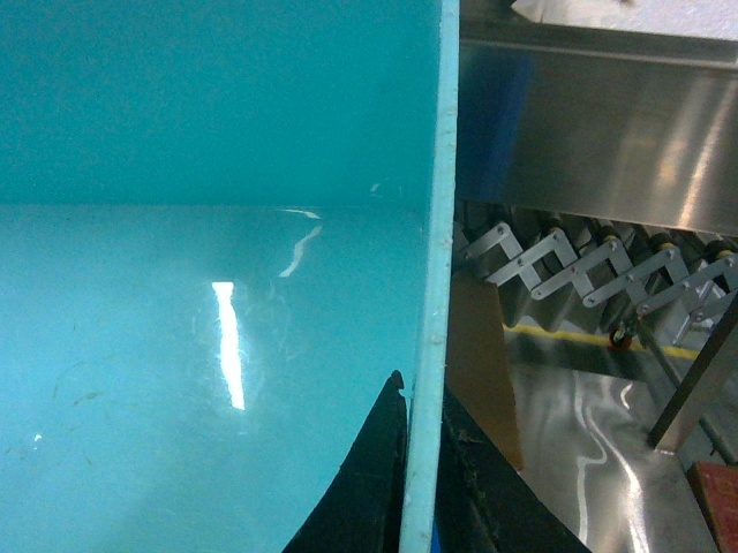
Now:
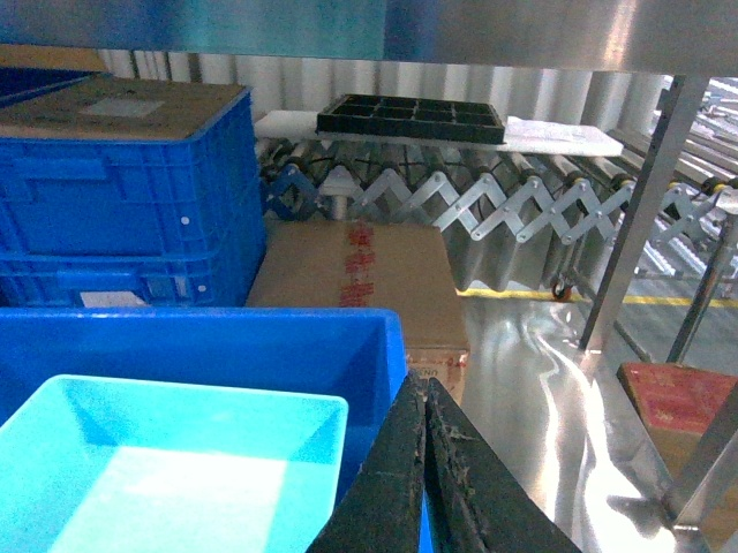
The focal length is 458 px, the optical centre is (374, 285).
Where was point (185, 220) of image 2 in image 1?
hidden
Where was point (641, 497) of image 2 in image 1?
out of view
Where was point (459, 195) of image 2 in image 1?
[523, 249]
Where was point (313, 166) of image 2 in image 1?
hidden
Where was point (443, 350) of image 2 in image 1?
hidden
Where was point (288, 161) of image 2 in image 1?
hidden
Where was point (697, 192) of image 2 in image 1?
out of view
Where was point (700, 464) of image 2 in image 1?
out of view
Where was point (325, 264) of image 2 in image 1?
hidden
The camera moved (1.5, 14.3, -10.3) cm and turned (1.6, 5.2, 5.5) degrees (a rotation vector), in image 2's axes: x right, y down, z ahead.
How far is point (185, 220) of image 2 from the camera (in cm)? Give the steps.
Same point in image 1: hidden, so can't triangulate
Depth ≈ 61.5 cm
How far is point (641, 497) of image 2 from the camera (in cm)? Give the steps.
Same point in image 1: out of view, so can't triangulate
Depth ≈ 71.6 cm
